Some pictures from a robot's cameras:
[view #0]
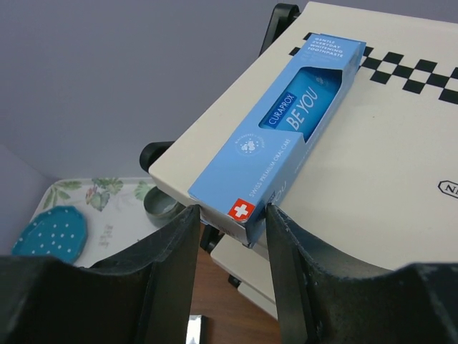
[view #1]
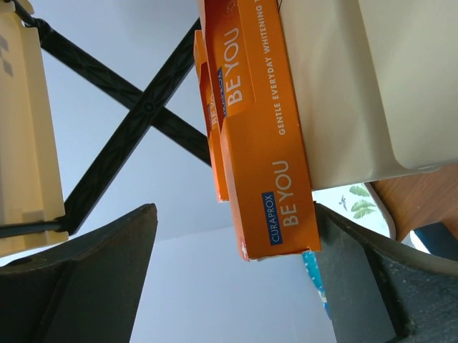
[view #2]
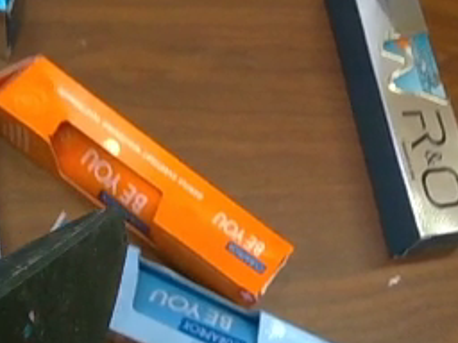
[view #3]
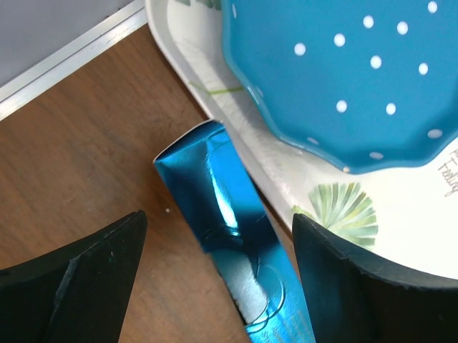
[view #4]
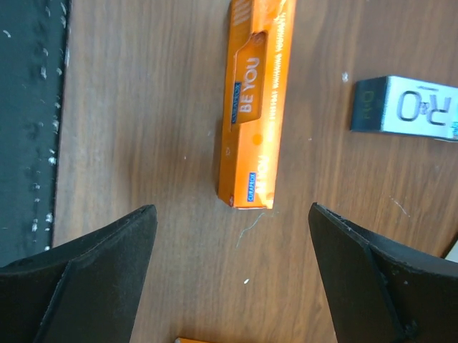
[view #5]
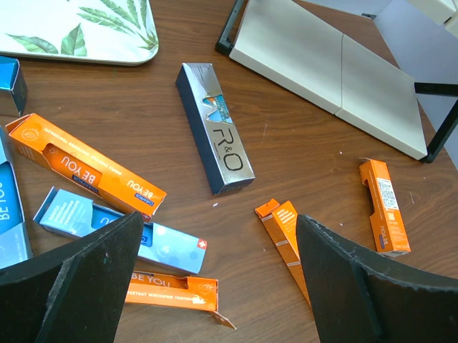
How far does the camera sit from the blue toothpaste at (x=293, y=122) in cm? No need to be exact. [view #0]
17 centimeters.
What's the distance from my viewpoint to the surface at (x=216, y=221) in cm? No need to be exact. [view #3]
14 centimeters.
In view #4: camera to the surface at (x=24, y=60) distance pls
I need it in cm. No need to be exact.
18 centimeters.
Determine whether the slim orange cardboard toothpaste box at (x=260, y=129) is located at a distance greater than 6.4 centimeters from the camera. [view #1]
Yes.
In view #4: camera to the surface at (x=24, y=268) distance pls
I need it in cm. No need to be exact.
7 centimeters.
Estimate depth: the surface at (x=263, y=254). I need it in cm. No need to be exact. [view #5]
37 centimeters.
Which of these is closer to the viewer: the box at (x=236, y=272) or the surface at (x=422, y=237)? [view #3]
The box at (x=236, y=272).
